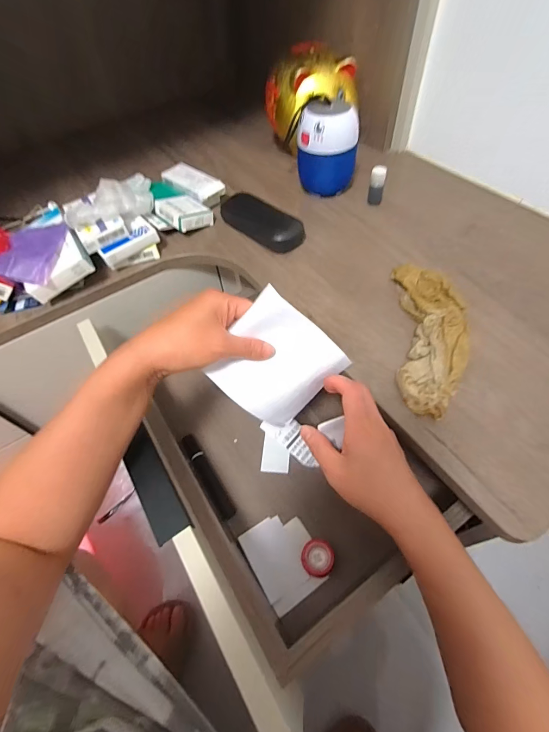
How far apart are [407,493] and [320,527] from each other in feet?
0.587

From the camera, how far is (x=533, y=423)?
1.059ft

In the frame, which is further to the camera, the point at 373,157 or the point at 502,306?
the point at 373,157

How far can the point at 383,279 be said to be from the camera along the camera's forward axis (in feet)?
1.442

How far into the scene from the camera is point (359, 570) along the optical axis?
0.394m

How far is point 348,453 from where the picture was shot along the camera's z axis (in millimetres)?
310

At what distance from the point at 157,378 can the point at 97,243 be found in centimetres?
27.2

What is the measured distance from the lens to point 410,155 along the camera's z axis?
0.626m

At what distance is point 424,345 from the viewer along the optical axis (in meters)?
0.362

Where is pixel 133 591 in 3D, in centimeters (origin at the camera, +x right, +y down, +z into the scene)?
(-26.8, 42.7, 64.8)

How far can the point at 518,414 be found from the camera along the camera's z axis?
12.91 inches

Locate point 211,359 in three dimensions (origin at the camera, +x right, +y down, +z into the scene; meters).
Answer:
(-0.056, -0.006, 0.301)

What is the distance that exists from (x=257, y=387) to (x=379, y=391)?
12.7 centimetres

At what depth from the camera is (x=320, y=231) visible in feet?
1.678

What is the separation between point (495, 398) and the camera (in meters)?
0.339

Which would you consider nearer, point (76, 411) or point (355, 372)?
point (76, 411)

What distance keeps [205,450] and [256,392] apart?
0.198 meters

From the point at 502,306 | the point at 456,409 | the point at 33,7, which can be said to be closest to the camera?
the point at 456,409

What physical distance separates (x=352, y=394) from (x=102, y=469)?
234mm

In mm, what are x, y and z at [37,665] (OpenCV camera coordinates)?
(-206, 260, 297)

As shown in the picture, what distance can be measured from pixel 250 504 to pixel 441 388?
279 millimetres

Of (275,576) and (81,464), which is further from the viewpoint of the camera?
(275,576)

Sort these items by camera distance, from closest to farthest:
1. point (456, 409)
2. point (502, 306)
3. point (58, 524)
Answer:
point (58, 524)
point (456, 409)
point (502, 306)
